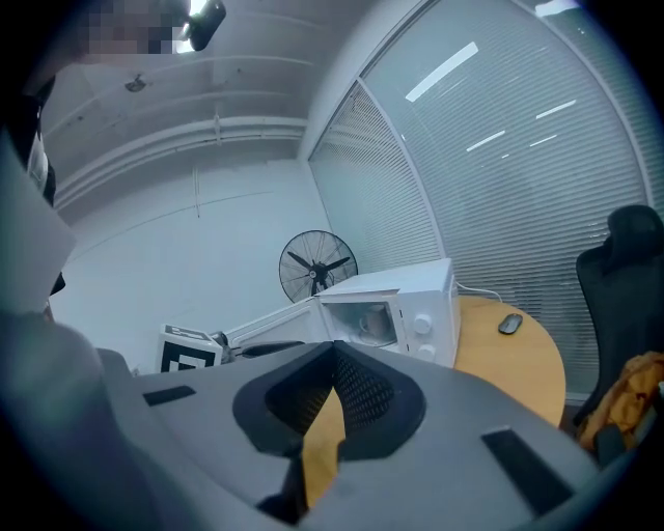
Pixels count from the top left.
- What depth would a depth sensor at the camera report for the spot at (x=297, y=315)?
Options: 0.247 m | 0.527 m | 0.054 m | 0.116 m
- 0.527 m
- Check: the spot at (x=411, y=261) nearer than 2 m to camera?
Options: Yes | No
- Yes
- From where the camera sits, does the spot at (x=469, y=335) lie nearer than the spot at (x=464, y=221)?
Options: Yes | No
- Yes
- What's the depth to the spot at (x=458, y=163)?
Options: 0.563 m | 0.287 m
- 0.563 m
